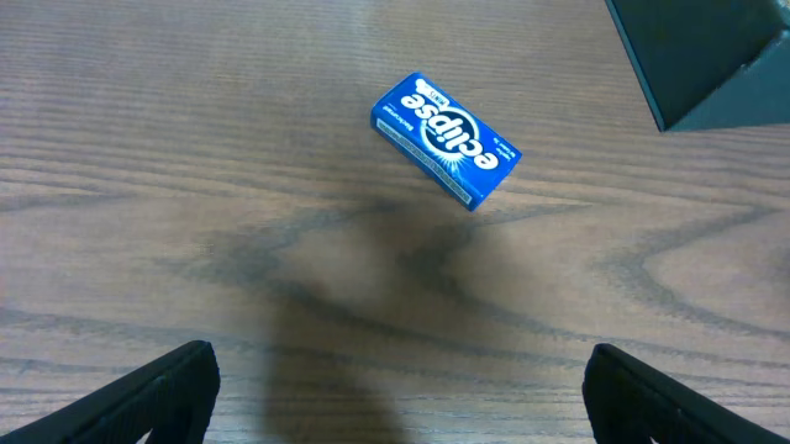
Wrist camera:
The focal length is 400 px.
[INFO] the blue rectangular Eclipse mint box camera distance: 209 mm
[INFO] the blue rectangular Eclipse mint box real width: 39 mm
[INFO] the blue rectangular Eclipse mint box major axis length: 76 mm
